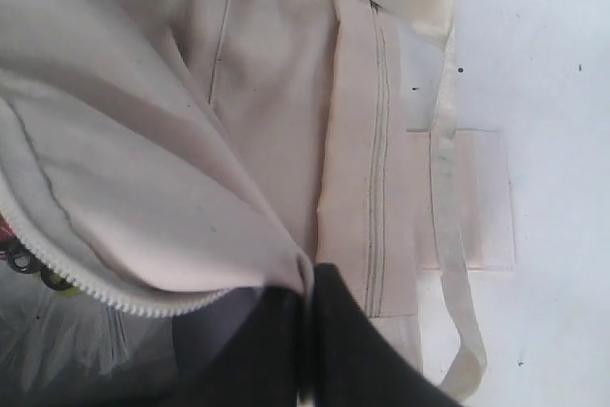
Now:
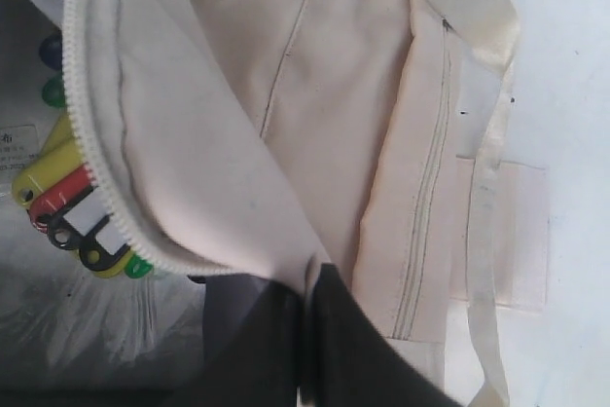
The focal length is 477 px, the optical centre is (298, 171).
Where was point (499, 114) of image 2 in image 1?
[445, 85]
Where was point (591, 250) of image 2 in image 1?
[554, 204]
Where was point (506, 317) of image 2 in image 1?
[479, 280]
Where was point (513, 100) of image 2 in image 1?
[461, 70]
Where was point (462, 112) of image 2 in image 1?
[413, 88]
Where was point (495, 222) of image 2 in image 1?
[457, 190]
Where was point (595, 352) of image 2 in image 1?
[572, 303]
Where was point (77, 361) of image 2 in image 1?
[54, 381]
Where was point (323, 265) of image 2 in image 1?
on the gripper
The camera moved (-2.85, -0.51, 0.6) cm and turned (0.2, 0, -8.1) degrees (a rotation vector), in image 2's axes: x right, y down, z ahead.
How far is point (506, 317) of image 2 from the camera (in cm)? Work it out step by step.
Match in image 1: (479, 280)
Lens distortion: small
Corrected for the turn = (479, 280) rotated by (-0.2, 0, 8.1) degrees = (462, 306)
Shift in x = 462 − 506 = -44 px
Pixels from centre = 462 − 298 = 164 px
Depth = (focal length × move right − pixels from centre × move ahead) ÷ shift = (477 × (-2.85) − 164 × 0.6) ÷ (-44) = (-1359.45 − 98.4) ÷ (-44) = -1457.85 ÷ (-44) = 33.1 cm
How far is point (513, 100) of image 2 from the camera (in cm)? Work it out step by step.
Match in image 1: (461, 70)
Lens distortion: small
Corrected for the turn = (461, 70) rotated by (-0.2, 0, 8.1) degrees = (473, 96)
Shift in x = 473 − 513 = -40 px
Pixels from centre = 473 − 298 = 175 px
Depth = (focal length × move right − pixels from centre × move ahead) ÷ shift = (477 × (-2.85) − 175 × 0.6) ÷ (-40) = (-1359.45 − 105) ÷ (-40) = -1464.45 ÷ (-40) = 36.6 cm
